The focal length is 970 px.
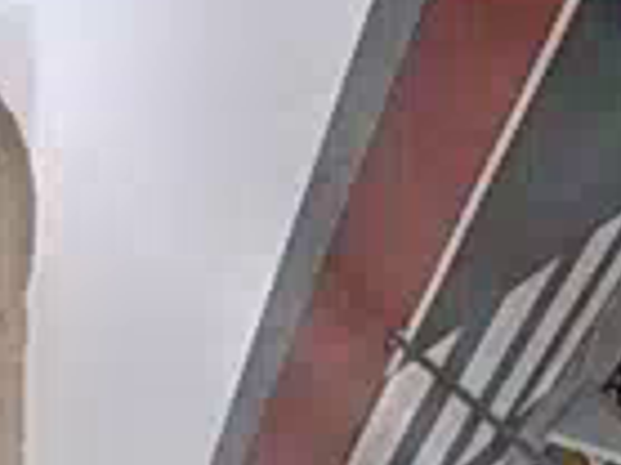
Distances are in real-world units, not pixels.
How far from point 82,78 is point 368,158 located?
7.252 feet

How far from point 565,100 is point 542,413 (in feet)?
15.226

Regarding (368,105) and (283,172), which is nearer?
(283,172)

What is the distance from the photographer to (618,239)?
19.877 feet

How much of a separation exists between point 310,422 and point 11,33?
333.2 cm

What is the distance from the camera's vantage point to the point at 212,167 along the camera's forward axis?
0.444m

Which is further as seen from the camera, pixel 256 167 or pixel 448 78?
pixel 448 78

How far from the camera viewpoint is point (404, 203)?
9.580 ft

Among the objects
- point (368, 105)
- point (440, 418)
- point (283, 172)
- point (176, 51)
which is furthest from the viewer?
point (440, 418)

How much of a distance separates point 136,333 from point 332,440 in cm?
358.3

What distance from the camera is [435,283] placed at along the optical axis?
369.7 cm

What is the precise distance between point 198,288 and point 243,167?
7.6 cm

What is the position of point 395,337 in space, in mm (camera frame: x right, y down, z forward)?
(321, 390, 3611)

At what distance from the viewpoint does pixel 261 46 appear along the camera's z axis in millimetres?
413

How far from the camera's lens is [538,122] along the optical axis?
3443mm

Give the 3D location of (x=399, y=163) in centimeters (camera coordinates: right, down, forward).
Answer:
(25.4, -19.6, 270.9)

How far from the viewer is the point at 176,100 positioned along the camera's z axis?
15.58 inches

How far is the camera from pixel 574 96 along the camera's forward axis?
3.575m

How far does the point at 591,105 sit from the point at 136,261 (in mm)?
3640

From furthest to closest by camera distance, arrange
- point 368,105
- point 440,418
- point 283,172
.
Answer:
point 440,418, point 368,105, point 283,172

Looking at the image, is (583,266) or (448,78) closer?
(448,78)

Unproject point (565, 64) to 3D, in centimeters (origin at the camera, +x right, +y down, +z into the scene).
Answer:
(88.0, -57.9, 328.1)

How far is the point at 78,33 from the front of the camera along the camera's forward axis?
0.336 metres
